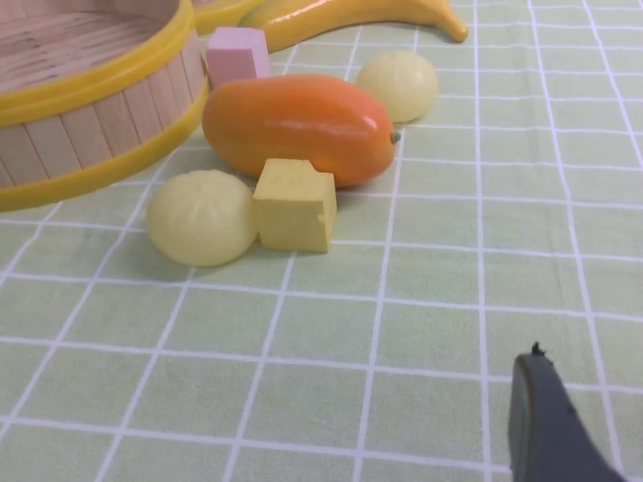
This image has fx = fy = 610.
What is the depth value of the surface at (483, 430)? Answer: It's roughly 22.5 cm from the lens.
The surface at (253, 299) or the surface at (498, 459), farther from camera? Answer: The surface at (253, 299) is further.
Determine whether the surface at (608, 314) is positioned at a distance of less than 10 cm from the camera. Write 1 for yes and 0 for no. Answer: 0
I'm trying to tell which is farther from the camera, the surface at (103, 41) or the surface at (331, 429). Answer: The surface at (103, 41) is further away.
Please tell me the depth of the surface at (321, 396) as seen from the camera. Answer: 24.4 cm.
